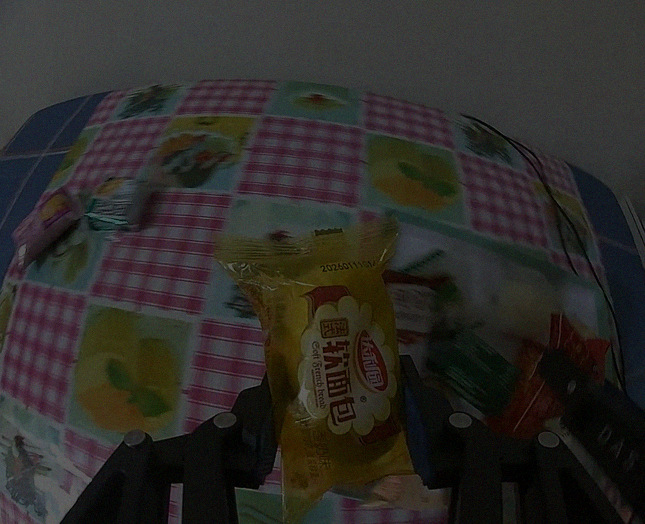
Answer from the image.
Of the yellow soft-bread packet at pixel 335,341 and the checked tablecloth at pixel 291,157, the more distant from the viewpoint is the checked tablecloth.
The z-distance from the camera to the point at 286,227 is 27.8 centimetres.
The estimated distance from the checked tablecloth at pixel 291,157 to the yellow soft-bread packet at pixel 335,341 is 26.8 centimetres.
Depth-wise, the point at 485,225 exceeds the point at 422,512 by 13.2 centimetres.
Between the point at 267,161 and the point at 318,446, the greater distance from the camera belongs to the point at 267,161.
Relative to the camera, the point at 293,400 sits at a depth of 8.8 centimetres.
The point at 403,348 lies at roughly 20.0 centimetres from the camera.
